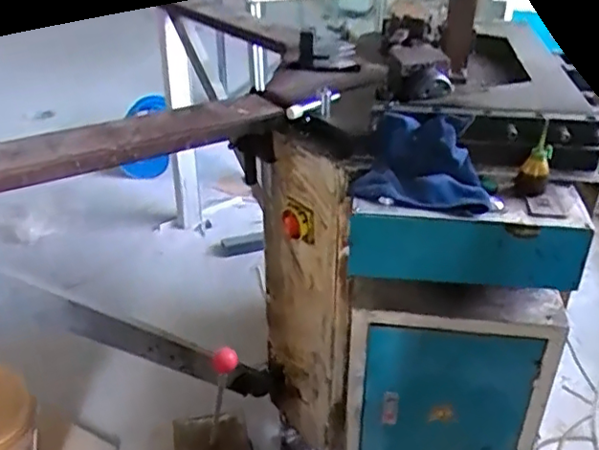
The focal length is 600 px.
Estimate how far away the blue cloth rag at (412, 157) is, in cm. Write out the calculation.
Edges: (350, 194), (490, 195)
True size ≈ 22.4 cm
Size in the image = √((490 - 350)² + (195 - 194)²) = 140 px
Distance = focal length × true size / size in the image = 600 × 22.4 / 140 = 96.0 cm
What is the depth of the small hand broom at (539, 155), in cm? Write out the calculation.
Edges: (548, 120), (516, 193)
True size ≈ 12.6 cm
Size in the image = √((548 - 516)² + (193 - 120)²) = 80 px
Distance = focal length × true size / size in the image = 600 × 12.6 / 80 = 94.5 cm
